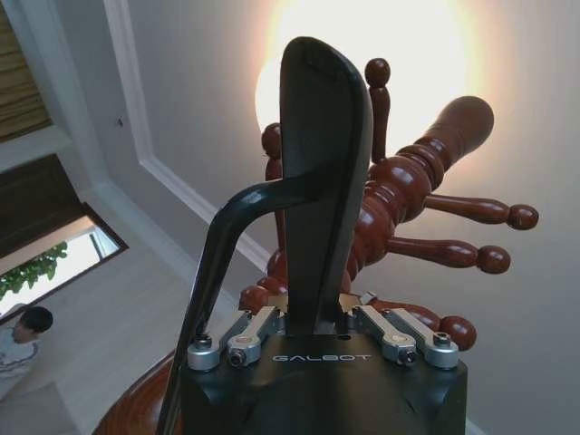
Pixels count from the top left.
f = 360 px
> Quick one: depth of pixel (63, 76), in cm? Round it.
Approximately 318 centimetres.
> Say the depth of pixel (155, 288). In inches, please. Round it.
Approximately 150 inches.
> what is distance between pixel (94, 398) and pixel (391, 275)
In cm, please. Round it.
Approximately 276 centimetres.
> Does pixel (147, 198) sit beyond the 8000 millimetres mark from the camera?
No.
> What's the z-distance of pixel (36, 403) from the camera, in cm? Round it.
Approximately 286 centimetres.
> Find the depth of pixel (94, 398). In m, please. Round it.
Approximately 3.07 metres.
